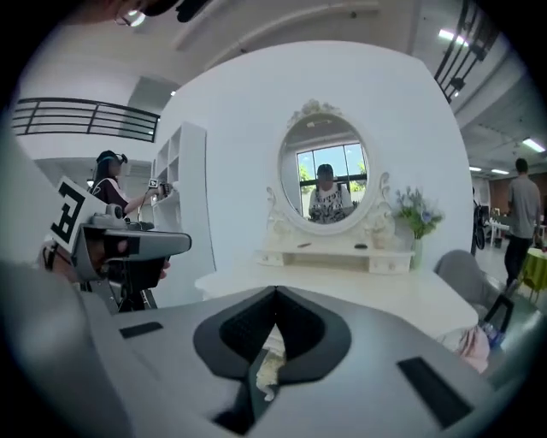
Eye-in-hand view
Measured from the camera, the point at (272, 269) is 61.1 centimeters away.
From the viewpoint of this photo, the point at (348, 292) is 36.1 centimeters away.
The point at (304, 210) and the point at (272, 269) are 34.4 centimeters apart.
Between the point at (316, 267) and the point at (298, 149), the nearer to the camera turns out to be the point at (316, 267).
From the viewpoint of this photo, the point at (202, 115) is 107.9 centimeters away.
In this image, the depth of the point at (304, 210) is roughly 68.0 centimeters.
